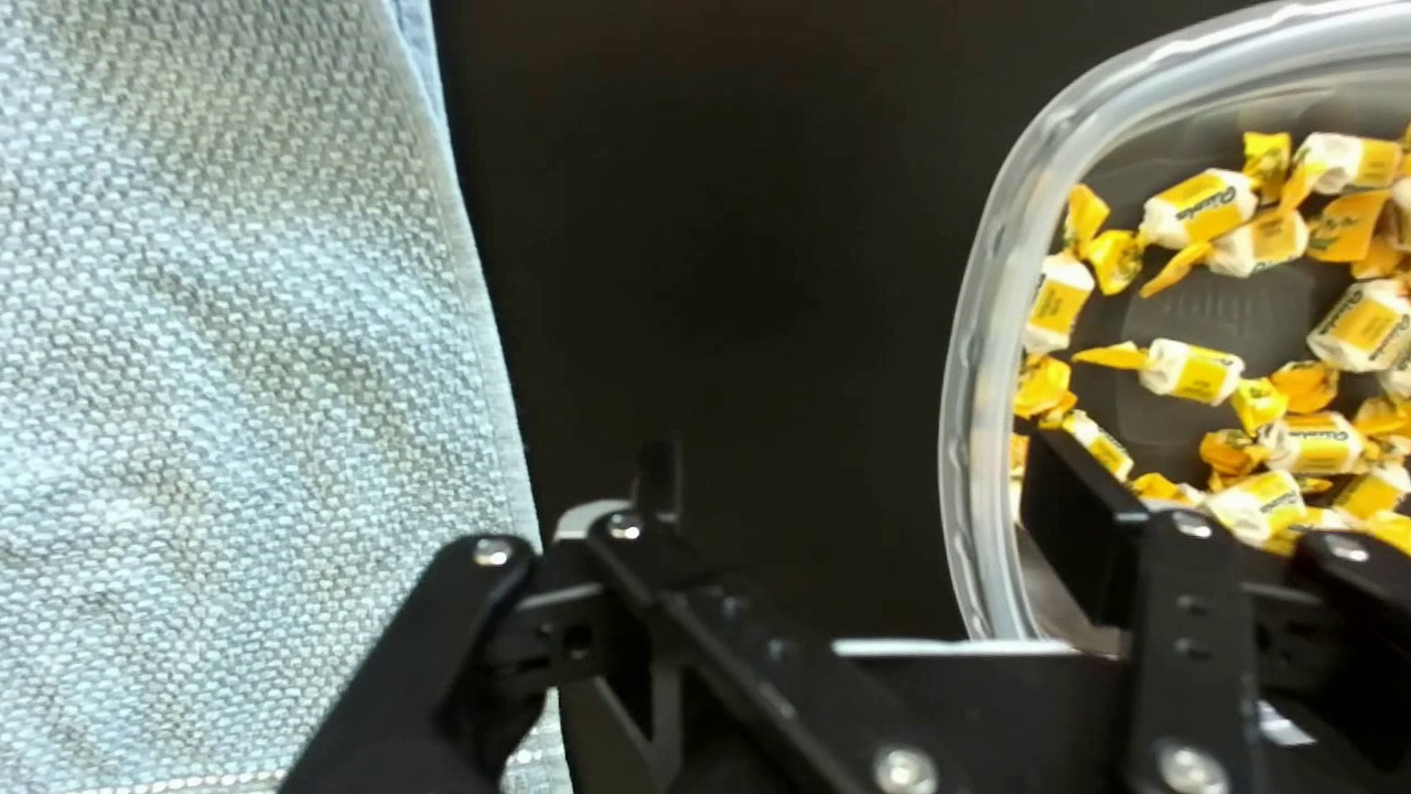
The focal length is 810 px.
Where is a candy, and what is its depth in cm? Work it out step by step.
Location: (1183, 371)
Opposite edges: (1091, 349), (1236, 384)
Span in the image = √((1236 − 1091)² + (384 − 349)²) = 149 px
Real span ≈ 4.0 cm
Depth = focal length × real span / span in the image = 810 × 4.0 / 149 = 21.7 cm
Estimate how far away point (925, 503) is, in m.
0.24
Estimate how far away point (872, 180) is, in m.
0.21
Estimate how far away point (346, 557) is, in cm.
23.7
